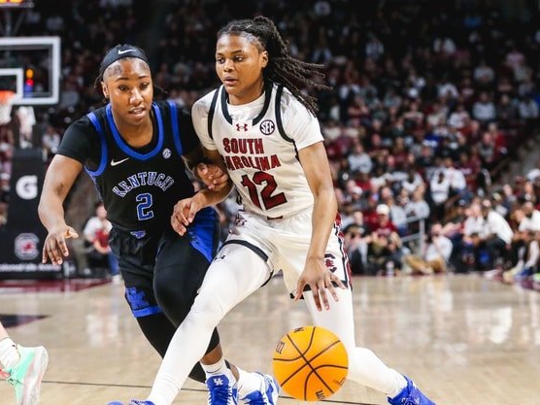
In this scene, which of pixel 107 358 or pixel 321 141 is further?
pixel 107 358

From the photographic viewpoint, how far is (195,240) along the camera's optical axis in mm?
4394

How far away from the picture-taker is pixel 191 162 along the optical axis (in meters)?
4.49

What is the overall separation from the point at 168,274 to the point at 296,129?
34.3 inches

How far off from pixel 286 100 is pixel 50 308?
6.89 m

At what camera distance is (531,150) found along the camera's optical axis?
20642mm

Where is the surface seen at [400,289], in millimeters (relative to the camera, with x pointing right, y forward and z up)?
(1835, 13126, -1230)

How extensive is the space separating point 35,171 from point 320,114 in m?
8.80

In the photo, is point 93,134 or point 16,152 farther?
point 16,152

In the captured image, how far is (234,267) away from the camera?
4134mm

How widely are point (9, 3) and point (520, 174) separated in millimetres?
12002

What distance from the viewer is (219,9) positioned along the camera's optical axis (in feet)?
82.5

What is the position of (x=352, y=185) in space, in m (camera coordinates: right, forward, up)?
(1.59, 18.03, 0.32)

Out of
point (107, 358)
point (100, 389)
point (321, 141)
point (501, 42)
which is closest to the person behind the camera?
point (321, 141)

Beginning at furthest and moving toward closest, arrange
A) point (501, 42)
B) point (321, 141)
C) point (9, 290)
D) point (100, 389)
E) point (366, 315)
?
1. point (501, 42)
2. point (9, 290)
3. point (366, 315)
4. point (100, 389)
5. point (321, 141)

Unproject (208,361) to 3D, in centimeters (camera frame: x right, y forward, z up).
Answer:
(-29, 435, -75)

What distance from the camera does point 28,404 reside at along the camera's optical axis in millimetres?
4159

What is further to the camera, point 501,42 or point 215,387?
point 501,42

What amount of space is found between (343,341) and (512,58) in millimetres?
19623

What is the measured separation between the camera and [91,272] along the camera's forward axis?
55.1 feet

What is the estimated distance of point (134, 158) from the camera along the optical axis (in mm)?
4295

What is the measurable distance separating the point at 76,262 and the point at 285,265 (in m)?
13.0

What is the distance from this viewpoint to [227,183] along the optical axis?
4452mm
